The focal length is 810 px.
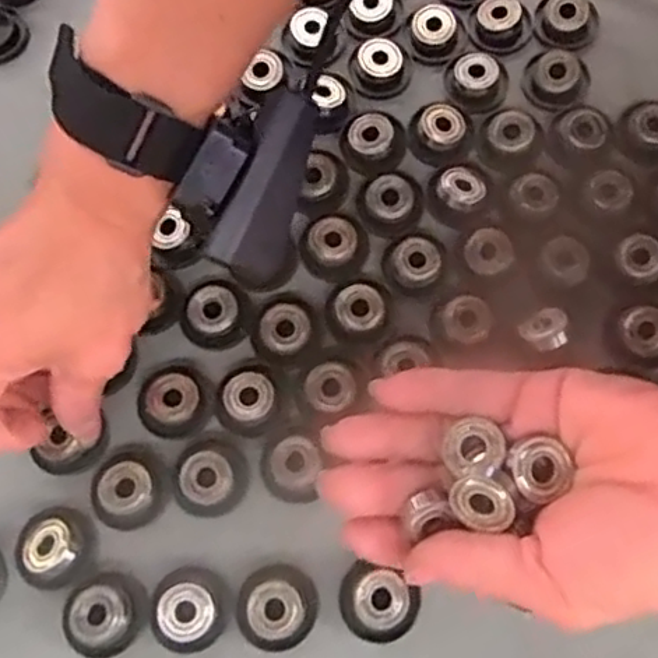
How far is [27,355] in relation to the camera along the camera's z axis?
11.66 inches

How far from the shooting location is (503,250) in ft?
1.18

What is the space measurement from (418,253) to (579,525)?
154 millimetres

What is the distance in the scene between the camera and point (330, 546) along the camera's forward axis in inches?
13.68

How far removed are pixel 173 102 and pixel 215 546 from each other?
18.5 centimetres

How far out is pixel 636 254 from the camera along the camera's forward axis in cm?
35.4

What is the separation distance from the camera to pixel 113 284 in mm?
303

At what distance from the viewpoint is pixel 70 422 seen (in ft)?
1.13

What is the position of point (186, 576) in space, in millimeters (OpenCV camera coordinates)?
(-57, 100, 346)

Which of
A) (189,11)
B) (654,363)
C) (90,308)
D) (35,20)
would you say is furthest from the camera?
(35,20)

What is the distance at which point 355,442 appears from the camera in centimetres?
28.2

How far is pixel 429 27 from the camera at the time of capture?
15.55 inches

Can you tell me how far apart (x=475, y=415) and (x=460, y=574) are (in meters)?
0.05

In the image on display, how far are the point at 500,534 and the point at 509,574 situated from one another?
1.4cm

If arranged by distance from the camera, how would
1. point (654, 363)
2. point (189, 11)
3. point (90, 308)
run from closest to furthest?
point (189, 11) → point (90, 308) → point (654, 363)

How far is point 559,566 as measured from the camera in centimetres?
24.6

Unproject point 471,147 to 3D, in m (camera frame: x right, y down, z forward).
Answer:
(0.069, -0.088, 0.386)

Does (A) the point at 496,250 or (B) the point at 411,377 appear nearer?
(B) the point at 411,377

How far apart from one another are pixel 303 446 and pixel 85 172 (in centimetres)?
13.9

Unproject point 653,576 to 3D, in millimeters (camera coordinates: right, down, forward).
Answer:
(92, 70, 232)

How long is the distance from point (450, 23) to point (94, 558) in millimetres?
298

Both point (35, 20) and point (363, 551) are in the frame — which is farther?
point (35, 20)

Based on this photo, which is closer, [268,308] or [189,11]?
[189,11]
